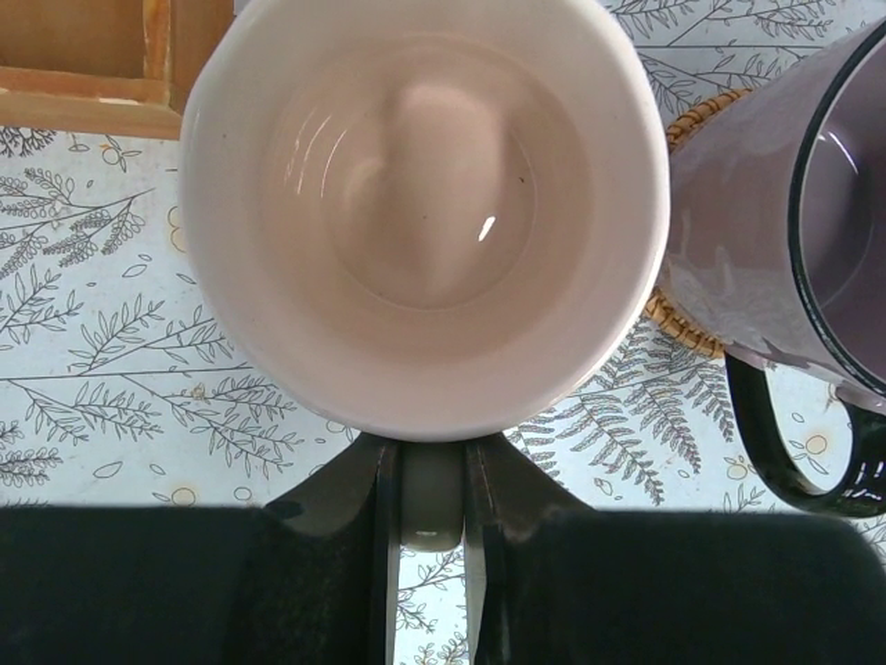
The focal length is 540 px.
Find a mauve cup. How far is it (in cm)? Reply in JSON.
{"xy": [777, 256], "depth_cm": 11.0}
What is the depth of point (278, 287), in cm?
10.9
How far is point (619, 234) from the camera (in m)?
0.102
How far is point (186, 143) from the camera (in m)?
0.092
